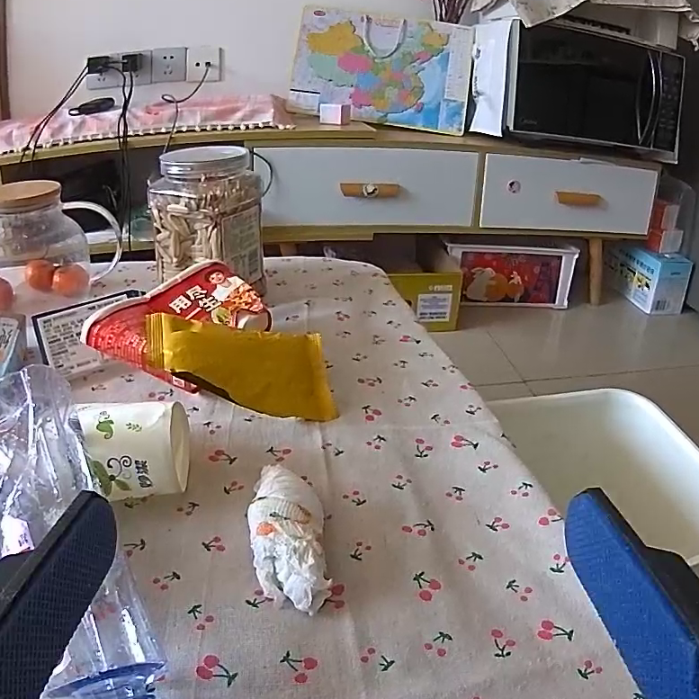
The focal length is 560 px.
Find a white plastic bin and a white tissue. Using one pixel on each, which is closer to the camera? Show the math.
White plastic bin: at (611, 440), depth ≈ 51.2 cm
White tissue: at (286, 513), depth ≈ 25.7 cm
Depths: 25.7 < 51.2
Closer: white tissue
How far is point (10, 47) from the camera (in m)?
1.07
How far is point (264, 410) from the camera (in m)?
0.35
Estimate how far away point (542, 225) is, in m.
1.20
